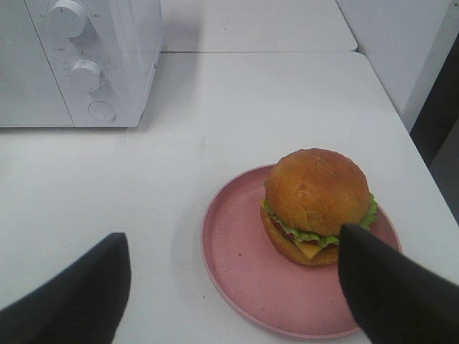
- Find the left/right offset of the burger at (315, 204) relative to the tips of the gripper.
- Right by 7.9 cm.
- Relative to my fingertips, how far to the side is the microwave at (87, 58)?
- Left by 17.1 cm.
- How far must I push the gripper forward so the fingertips line up with the round pink plate at (237, 275)?
- 21.3 cm.
